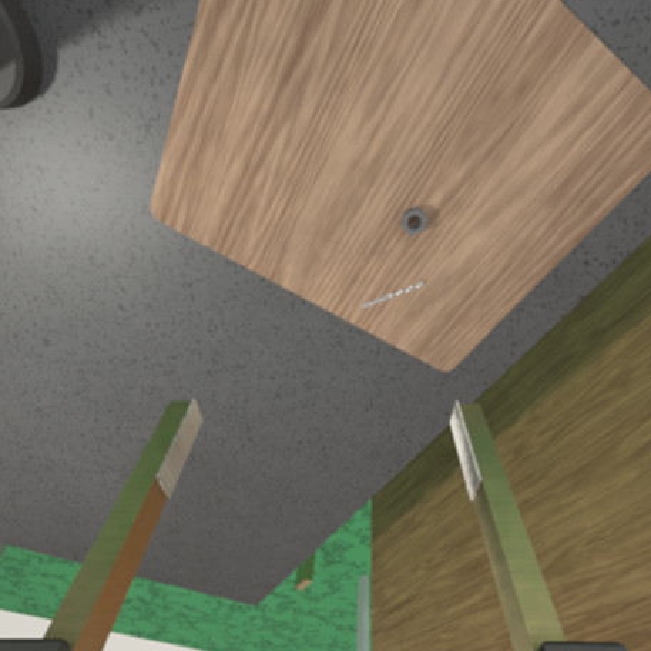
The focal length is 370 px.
<question>What's the camera's distance to point (443, 269)? (in inches)</question>
<answer>13.5 inches</answer>
<question>How far from the camera would you say point (475, 70) is? (in inches)</question>
<answer>10.5 inches</answer>
<question>Distance, the nut @ (419, 225) to point (475, 70)? (in inches)</question>
<answer>4.3 inches</answer>
<question>i need the depth for the nut @ (419, 225)
(in inches)</question>
<answer>12.5 inches</answer>
